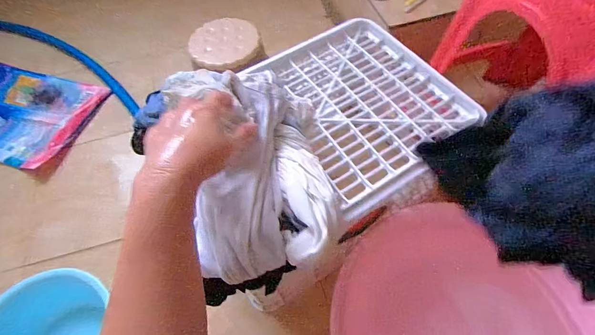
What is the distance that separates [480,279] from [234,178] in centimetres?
46.4

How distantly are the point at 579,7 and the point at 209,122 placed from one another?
0.481 meters

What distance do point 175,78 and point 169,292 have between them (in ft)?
1.037

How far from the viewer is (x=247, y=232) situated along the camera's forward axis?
0.339 metres

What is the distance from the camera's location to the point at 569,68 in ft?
1.388

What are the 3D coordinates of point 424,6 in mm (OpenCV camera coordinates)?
(341, -433, 842)

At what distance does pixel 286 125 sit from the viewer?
17.54 inches

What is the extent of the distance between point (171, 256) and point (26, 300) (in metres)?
0.549

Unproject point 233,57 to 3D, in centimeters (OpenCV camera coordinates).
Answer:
(-16.5, -28.1, 80.5)

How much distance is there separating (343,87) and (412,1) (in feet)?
1.577

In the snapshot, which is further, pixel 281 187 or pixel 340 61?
pixel 340 61

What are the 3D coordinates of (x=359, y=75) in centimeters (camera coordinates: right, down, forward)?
(11.4, -16.8, 57.3)

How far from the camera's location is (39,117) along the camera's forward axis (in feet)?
2.927

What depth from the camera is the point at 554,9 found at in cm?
42.2

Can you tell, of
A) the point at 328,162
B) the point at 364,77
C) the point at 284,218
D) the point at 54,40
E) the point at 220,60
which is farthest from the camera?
the point at 54,40

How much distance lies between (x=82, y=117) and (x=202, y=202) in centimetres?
73.8

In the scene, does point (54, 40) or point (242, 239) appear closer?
point (242, 239)

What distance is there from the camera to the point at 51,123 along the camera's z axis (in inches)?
34.41

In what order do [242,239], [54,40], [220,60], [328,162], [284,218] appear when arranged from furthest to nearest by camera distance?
1. [54,40]
2. [220,60]
3. [328,162]
4. [284,218]
5. [242,239]

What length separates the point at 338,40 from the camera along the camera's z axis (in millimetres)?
629

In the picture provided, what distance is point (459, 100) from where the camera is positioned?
1.739ft

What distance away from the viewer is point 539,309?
19.89 inches

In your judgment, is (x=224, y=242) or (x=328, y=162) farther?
(x=328, y=162)
